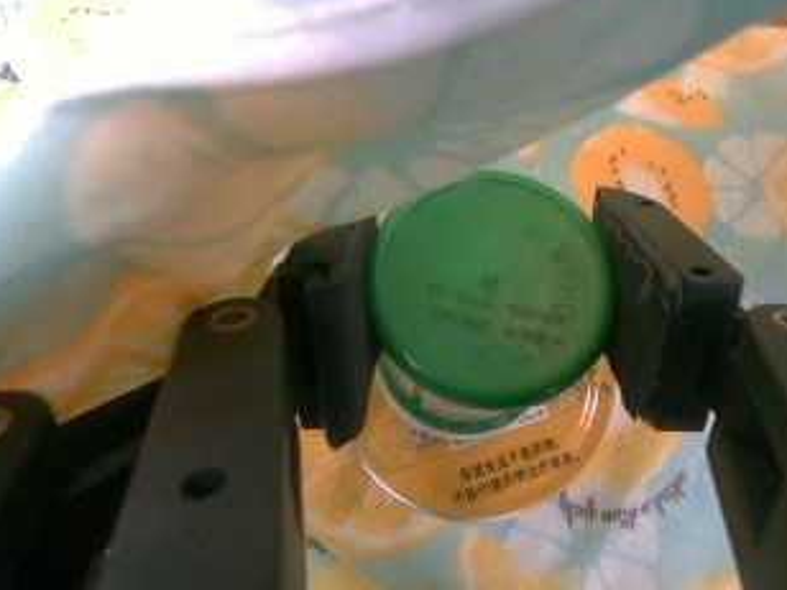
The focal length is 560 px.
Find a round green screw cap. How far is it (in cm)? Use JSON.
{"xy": [489, 282], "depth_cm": 9.0}
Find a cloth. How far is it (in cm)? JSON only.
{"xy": [75, 180], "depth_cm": 5.9}
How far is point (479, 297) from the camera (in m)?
0.09
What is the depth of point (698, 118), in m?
0.20
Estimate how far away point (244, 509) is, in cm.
5.0
